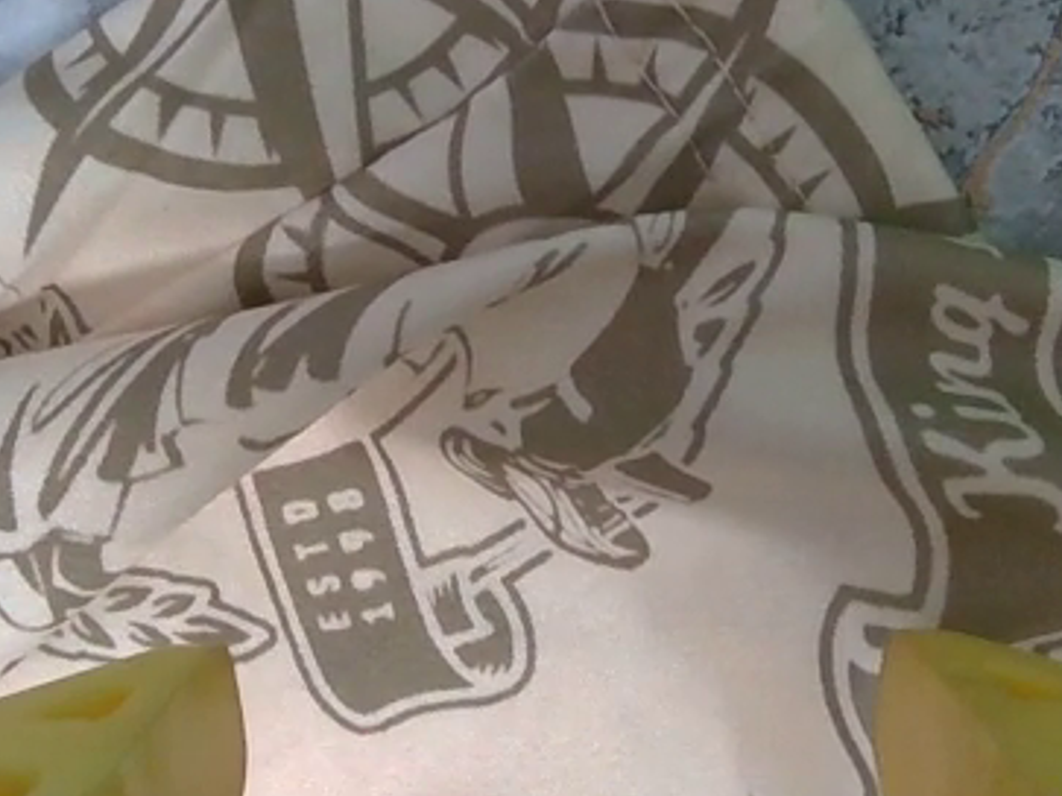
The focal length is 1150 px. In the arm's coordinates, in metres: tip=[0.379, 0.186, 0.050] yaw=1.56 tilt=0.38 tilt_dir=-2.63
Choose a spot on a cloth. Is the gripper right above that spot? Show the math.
Cloth: pixel (469, 311)
Where the gripper would land: (608, 571)
Error right in the image ≈ -0.012 m
Error up in the image ≈ 0.028 m
Image right, in the arm's axes = (cos(yaw), sin(yaw)) = (cos(1.56), sin(1.56)) = (0.011, 1.000)
Image up, in the arm's axes = (-sin(yaw), cos(yaw)) = (-1.000, 0.011)
Move = error right · image right + error up · image up = -0.012 · (0.011, 1.000) + 0.028 · (-1.000, 0.011) = (-0.028, -0.012) m
Goal = tip + move = (0.379, 0.186) + (-0.028, -0.012) = (0.351, 0.174) m
Distance to move = √((-0.028)² + (-0.012)²) = 0.030 m
Lined up (within 0.02 m)? 0.030 ≥ 0.02, so no
